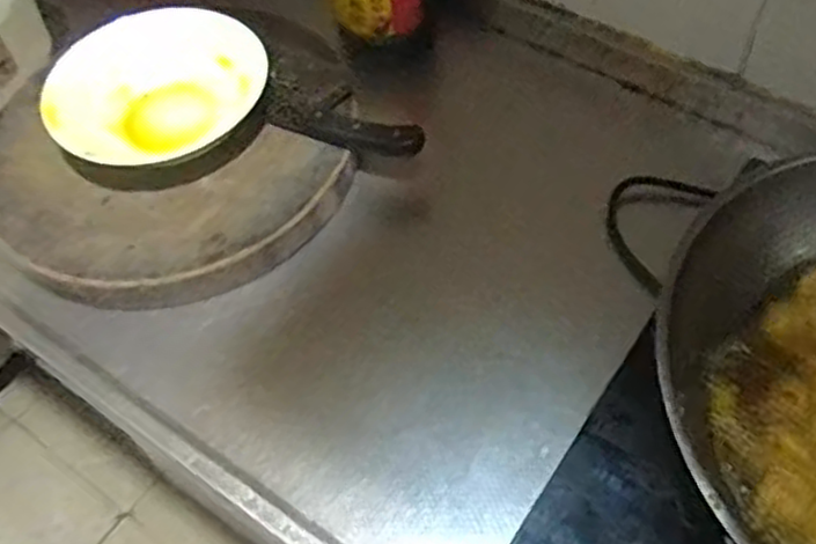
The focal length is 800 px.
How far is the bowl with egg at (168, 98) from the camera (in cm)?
72.9
